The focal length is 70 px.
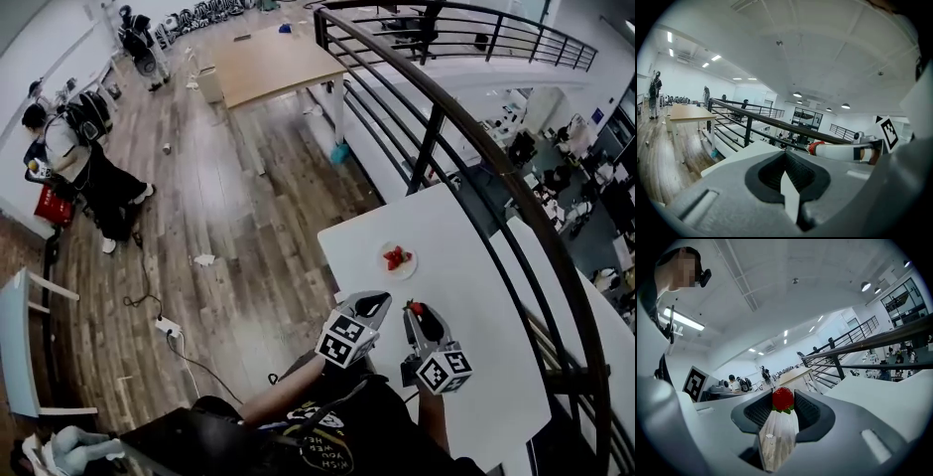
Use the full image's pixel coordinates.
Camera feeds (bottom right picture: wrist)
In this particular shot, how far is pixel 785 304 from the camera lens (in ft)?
7.638

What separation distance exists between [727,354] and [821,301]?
14.614ft

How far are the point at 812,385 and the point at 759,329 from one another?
258.1 cm

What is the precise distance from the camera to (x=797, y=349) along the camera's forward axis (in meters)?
5.626

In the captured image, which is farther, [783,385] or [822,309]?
[822,309]

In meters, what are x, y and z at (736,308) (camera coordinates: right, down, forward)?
(-1.618, -1.628, 1.831)

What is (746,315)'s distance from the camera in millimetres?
2258

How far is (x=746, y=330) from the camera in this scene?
2.267 metres

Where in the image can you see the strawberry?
[783, 399]

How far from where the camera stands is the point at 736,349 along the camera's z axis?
7.376 ft

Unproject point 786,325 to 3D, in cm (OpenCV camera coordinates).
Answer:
(7.9, -111.1, 236.2)

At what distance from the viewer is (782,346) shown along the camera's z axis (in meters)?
5.559

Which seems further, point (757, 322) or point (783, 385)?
point (757, 322)

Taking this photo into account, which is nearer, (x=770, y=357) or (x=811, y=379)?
(x=811, y=379)

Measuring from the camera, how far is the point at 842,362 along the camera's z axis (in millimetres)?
2268

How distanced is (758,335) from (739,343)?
763 millimetres

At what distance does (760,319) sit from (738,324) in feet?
2.809

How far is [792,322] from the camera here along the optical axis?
7.789 ft
